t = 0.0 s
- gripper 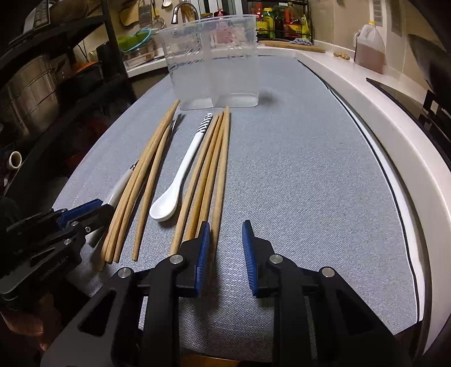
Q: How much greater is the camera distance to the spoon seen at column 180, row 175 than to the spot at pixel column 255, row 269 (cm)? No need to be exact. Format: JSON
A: {"estimate_cm": 10}
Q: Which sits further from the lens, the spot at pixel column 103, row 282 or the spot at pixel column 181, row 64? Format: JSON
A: {"estimate": "spot at pixel column 181, row 64"}
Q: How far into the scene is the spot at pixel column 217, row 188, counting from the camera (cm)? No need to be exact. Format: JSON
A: {"estimate_cm": 16}
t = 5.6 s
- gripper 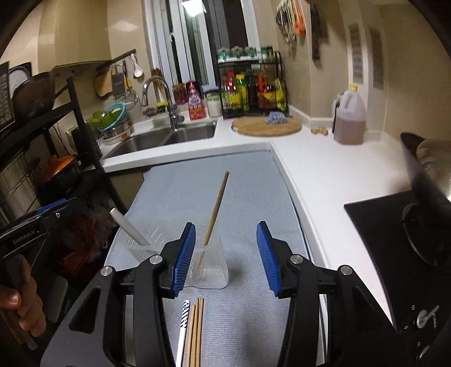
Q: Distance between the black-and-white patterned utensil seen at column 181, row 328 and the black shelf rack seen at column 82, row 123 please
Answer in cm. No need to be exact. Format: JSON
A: {"estimate_cm": 86}
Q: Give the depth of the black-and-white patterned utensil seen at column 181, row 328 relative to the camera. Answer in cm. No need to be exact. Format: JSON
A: {"estimate_cm": 22}
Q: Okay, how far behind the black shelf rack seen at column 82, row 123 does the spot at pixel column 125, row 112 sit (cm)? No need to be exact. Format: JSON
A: {"estimate_cm": 47}
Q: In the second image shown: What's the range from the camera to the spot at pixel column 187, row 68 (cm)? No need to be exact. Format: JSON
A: {"estimate_cm": 104}
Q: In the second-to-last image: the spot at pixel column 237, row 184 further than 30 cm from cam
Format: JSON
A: {"estimate": false}
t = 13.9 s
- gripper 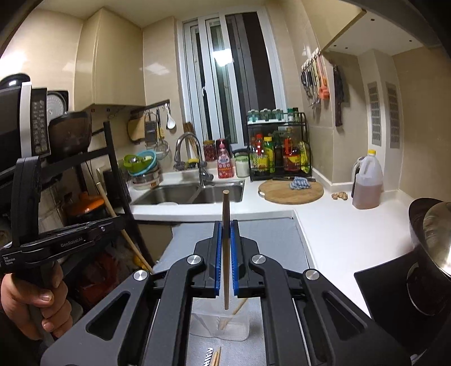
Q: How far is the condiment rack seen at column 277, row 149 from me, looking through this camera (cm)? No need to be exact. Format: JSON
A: {"estimate_cm": 109}
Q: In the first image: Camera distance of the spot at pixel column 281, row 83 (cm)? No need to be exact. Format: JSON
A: {"estimate_cm": 33}
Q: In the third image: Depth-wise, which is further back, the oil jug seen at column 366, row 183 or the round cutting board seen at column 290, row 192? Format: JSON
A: {"estimate": "round cutting board"}
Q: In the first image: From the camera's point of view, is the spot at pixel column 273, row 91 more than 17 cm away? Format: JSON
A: {"estimate": true}
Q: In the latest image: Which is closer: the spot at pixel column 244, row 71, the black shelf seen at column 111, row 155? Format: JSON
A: {"estimate": "black shelf seen at column 111, row 155"}
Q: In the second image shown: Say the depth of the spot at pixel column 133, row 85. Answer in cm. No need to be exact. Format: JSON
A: {"estimate_cm": 99}
